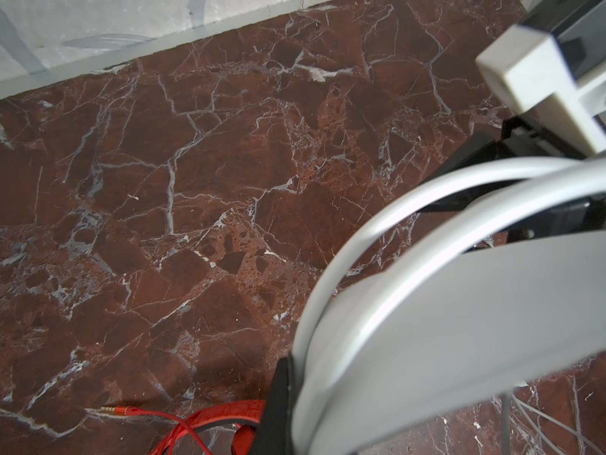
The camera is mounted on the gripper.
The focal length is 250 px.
Q: What distance separates the spot at pixel (28,291) from the camera? Report lengths in centimetres. Number only.
A: 24.3
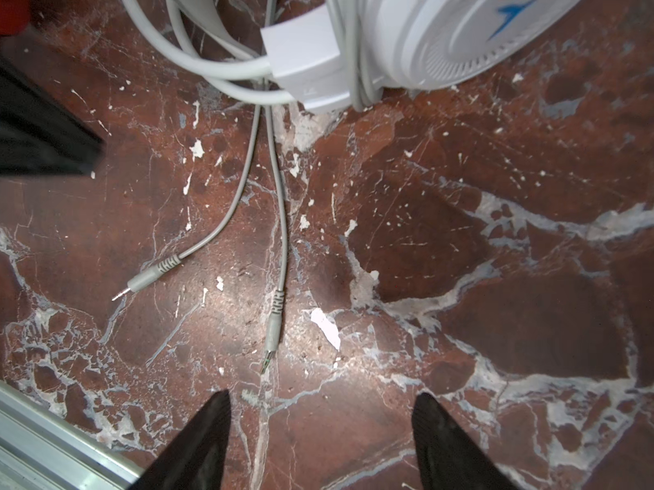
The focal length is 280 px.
Q: What distance separates the spot at pixel (347,402) from the camera? Report lengths in centimetres. Number only.
A: 17.0
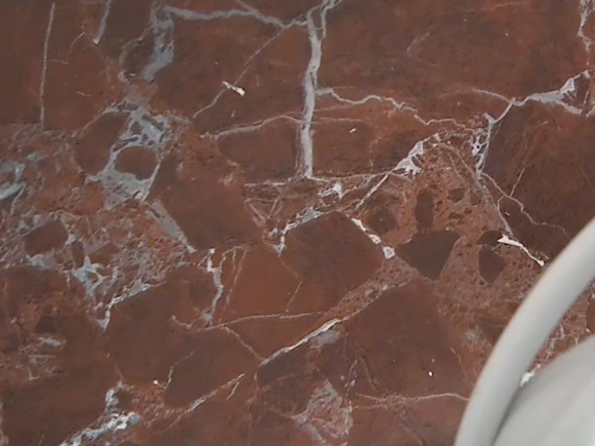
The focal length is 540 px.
Q: What distance separates the spot at pixel (532,87) from the camera? Report lengths in centimetres. Number only.
A: 27.3
